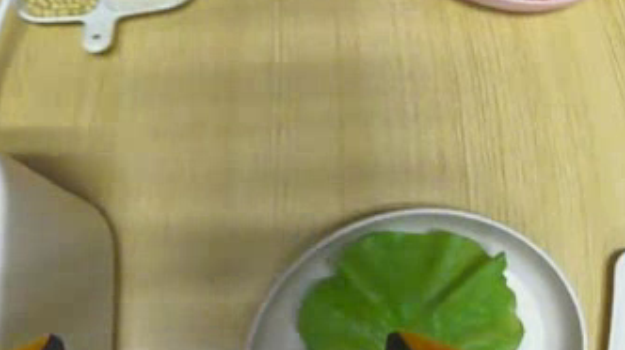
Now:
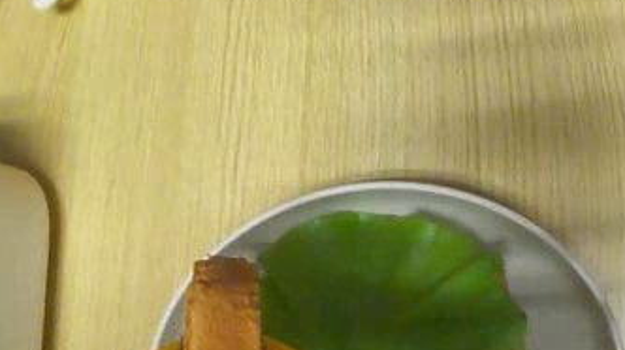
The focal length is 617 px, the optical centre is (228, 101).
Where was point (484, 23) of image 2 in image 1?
[468, 100]
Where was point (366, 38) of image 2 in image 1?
[383, 104]
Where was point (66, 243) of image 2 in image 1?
[127, 258]
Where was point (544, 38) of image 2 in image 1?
[509, 113]
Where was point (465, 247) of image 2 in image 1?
[478, 254]
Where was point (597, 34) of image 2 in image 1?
[544, 112]
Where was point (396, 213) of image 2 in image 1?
[420, 232]
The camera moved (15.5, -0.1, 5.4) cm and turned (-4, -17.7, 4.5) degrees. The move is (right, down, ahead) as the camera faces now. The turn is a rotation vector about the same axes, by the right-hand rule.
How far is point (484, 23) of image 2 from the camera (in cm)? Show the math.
Match in image 1: (468, 100)
Lens distortion: too large to triangulate
Depth ≈ 28.0 cm
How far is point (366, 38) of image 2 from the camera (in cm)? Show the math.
Match in image 1: (383, 104)
Lens distortion: too large to triangulate
Depth ≈ 30.5 cm
